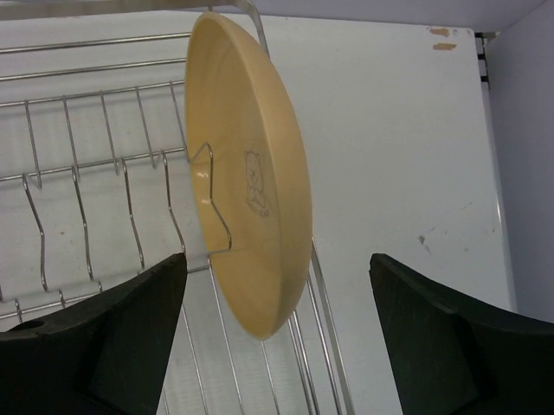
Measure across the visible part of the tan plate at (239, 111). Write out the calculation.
Real span ≈ 16.3 cm
Edge pixels: (225, 17), (274, 332)
Apparent span = √((274 − 225)² + (332 − 17)²) = 319 px
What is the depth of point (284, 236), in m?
0.136
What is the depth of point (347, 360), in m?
0.337
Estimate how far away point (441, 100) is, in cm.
39.5
